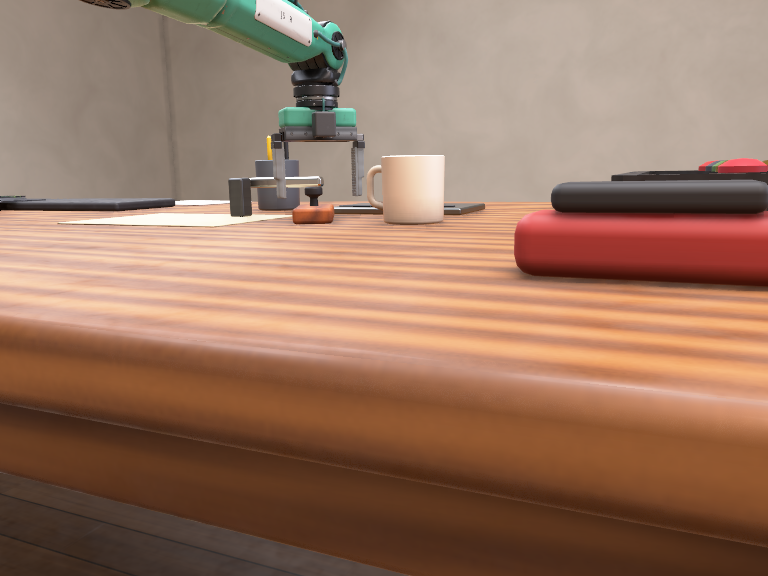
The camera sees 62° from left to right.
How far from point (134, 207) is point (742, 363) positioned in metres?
1.398

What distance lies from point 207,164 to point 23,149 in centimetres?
137.7

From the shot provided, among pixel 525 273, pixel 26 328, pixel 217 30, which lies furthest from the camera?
pixel 217 30

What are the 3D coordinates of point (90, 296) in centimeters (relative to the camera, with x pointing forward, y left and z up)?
(40.5, 18.8, -0.5)

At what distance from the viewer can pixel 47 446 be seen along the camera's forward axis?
416 millimetres

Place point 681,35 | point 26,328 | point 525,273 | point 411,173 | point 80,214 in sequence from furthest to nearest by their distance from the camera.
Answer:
point 681,35, point 80,214, point 411,173, point 525,273, point 26,328

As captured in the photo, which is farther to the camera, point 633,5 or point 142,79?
point 142,79

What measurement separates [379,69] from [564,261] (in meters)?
4.168

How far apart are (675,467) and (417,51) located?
169.28 inches

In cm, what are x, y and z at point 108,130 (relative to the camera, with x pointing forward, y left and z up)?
(454.1, 197.5, 112.9)

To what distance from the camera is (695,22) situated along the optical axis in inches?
139.13

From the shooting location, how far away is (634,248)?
40.5 cm

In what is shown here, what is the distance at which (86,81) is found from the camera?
171.15 inches

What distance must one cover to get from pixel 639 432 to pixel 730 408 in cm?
3.0

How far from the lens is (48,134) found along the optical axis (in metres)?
4.103

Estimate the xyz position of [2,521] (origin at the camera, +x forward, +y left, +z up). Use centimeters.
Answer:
(153.4, 92.4, -56.5)

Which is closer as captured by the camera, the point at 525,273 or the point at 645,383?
the point at 645,383

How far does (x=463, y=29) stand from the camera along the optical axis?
404.9 cm

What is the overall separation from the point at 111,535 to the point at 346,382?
1.451 metres

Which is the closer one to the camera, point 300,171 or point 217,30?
point 217,30

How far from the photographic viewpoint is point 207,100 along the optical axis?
492.4 cm

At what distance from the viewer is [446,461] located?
250 mm

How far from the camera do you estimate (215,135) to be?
4951 mm
